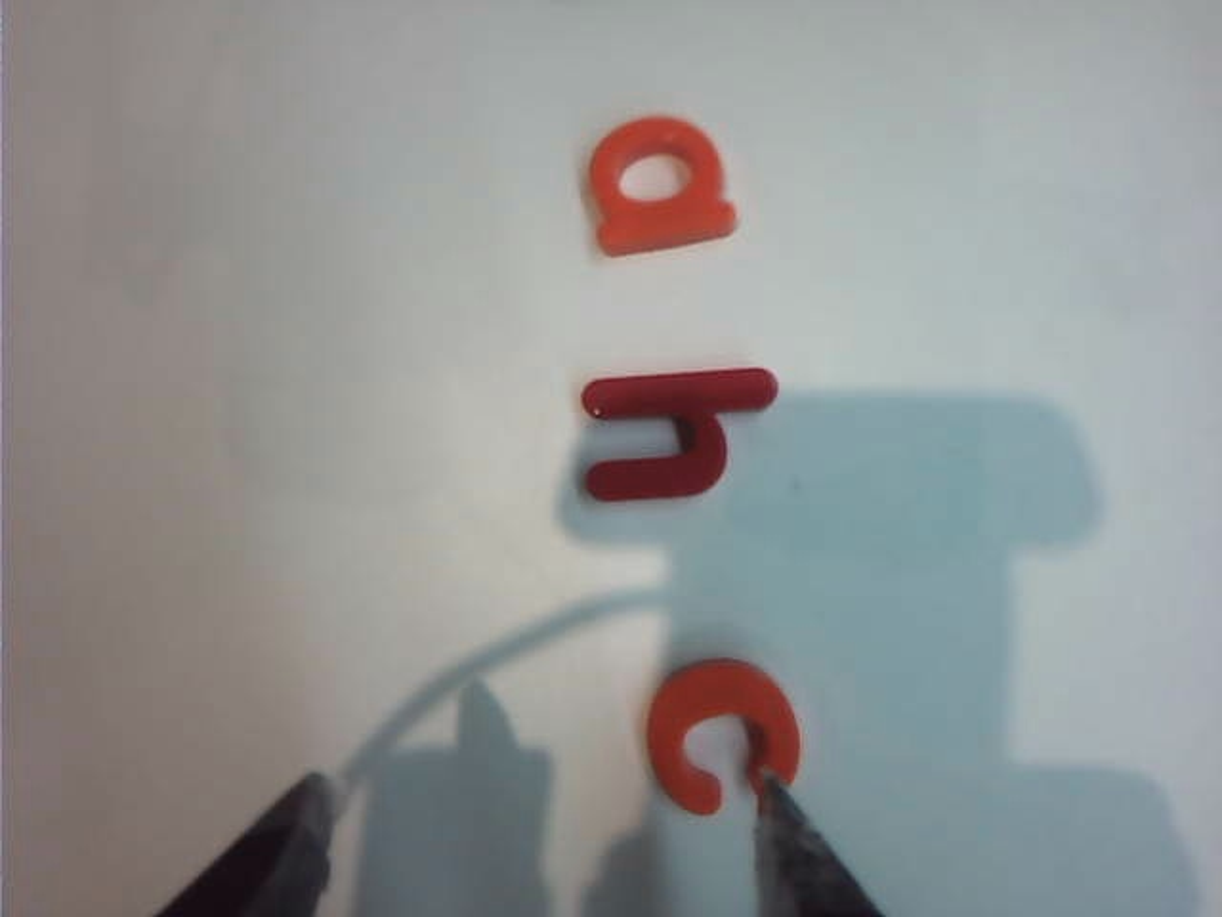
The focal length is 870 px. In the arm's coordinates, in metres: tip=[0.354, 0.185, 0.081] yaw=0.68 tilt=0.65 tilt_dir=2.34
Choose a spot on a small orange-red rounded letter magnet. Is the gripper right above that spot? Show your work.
Small orange-red rounded letter magnet: at (697, 214)
Going straight down, the gripper lands at: (588, 709)
Error right in the image ≈ 0.017 m
Error up in the image ≈ 0.081 m
Image right, in the arm's axes = (cos(yaw), sin(yaw)) = (cos(0.68), sin(0.68)) = (0.778, 0.629)
Image up, in the arm's axes = (-sin(yaw), cos(yaw)) = (-0.629, 0.778)
Move = error right × image right + error up × image up = 0.017 × (0.778, 0.629) + 0.081 × (-0.629, 0.778) = (-0.038, 0.074) m
New position = tip + move = (0.354, 0.185) + (-0.038, 0.074) = (0.316, 0.259) m
Length of the move = √((-0.038)² + 0.074²) = 0.083 m
Lined up (within 0.02 m)? 0.083 ≥ 0.02, so no
